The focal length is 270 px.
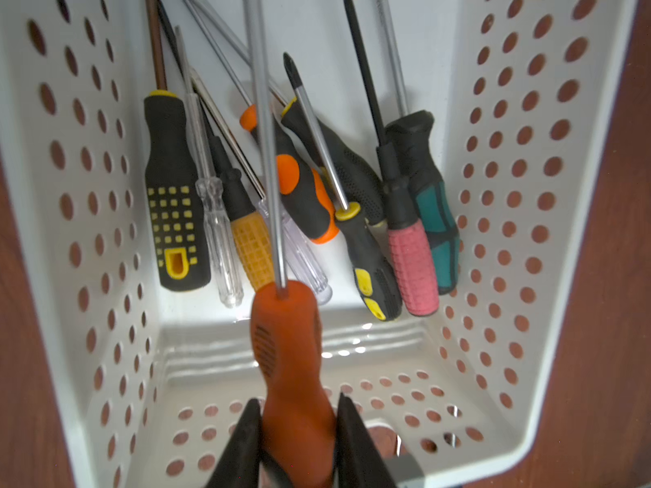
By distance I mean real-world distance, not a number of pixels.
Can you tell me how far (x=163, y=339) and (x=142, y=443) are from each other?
0.175 feet

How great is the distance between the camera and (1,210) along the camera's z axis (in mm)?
129

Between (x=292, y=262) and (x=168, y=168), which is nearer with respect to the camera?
(x=168, y=168)

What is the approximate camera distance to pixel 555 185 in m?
0.135

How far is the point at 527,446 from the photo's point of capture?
0.506 ft

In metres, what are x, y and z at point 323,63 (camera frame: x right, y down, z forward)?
(-0.002, -0.099, 0.163)

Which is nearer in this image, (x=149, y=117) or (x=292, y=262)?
(x=149, y=117)

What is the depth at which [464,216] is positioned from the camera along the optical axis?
7.18 inches

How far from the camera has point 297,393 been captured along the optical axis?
0.247 ft

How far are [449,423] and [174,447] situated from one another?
0.156 metres

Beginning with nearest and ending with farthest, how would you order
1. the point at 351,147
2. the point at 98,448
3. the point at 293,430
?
the point at 293,430, the point at 98,448, the point at 351,147

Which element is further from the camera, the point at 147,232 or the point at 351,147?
the point at 351,147

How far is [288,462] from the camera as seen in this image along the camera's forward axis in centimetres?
7.4

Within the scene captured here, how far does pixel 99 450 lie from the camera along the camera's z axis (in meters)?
0.099

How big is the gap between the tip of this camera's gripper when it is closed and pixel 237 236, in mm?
91

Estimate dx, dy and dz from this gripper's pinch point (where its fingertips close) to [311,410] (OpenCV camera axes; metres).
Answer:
(0.005, -0.009, -0.017)

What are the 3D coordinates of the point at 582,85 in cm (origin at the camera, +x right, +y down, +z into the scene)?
(10.6, -6.2, 12.5)

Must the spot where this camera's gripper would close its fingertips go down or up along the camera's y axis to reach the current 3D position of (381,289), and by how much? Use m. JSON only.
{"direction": "up", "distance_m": 0.025}

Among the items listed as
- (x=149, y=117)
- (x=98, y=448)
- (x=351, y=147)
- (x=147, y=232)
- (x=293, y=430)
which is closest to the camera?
(x=293, y=430)

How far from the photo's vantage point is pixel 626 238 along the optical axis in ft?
0.912

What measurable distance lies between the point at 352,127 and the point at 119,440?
7.73 inches

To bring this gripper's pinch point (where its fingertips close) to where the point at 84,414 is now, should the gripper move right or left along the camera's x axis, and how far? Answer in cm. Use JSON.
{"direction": "left", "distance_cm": 7.9}

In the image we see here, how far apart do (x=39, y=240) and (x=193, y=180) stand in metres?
0.071

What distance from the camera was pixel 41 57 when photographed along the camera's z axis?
0.254ft

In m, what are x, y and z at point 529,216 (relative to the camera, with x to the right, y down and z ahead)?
(0.100, -0.012, 0.145)

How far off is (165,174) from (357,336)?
163mm

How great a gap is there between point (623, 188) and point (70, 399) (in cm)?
40.0
